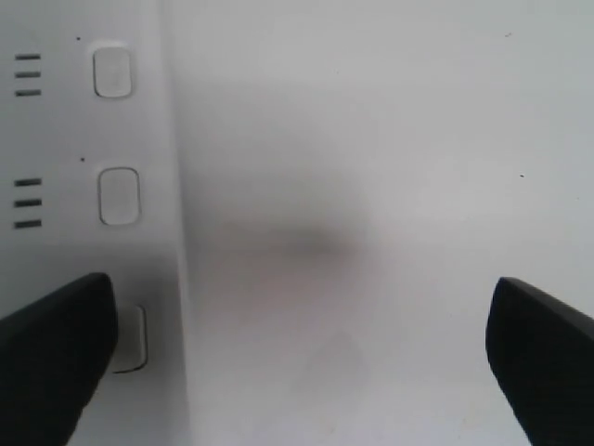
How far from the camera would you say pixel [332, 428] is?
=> The camera is 6.3 in from pixel [332, 428].
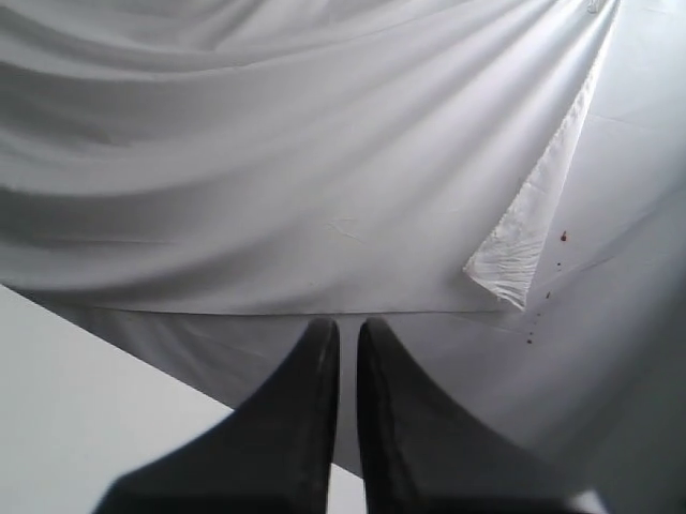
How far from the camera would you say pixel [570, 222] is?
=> The camera is 44.6 in from pixel [570, 222].
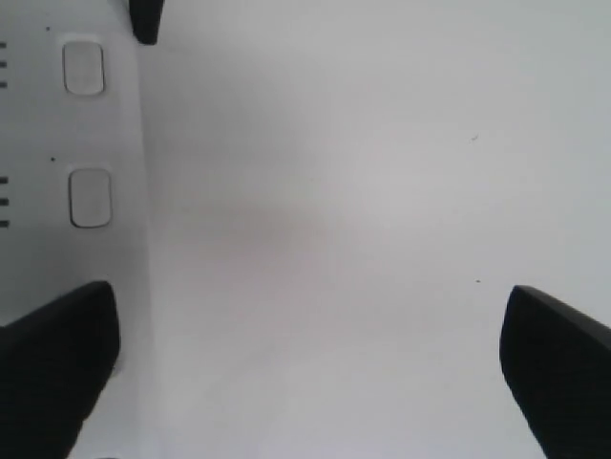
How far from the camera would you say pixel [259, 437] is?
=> The camera is 6.9 in from pixel [259, 437].
